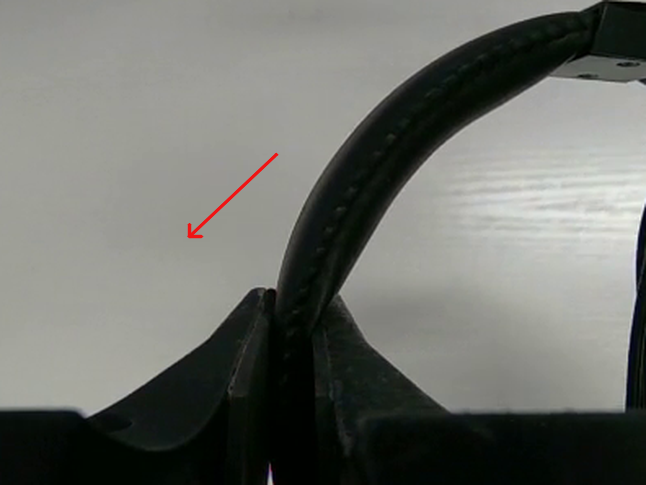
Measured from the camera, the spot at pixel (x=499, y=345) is 0.344 m away.
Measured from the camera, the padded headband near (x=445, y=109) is 0.117 m away.
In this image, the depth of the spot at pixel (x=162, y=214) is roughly 0.378 m.
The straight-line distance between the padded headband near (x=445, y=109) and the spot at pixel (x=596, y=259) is 0.261 m.
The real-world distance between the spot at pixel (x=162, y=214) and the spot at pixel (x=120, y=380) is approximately 0.099 m.
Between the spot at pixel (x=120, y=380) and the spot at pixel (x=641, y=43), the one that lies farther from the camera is the spot at pixel (x=120, y=380).
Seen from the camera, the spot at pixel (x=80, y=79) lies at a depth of 0.399 m.
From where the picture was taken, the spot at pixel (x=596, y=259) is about 0.345 m away.
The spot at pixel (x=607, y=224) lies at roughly 0.347 m from the camera.
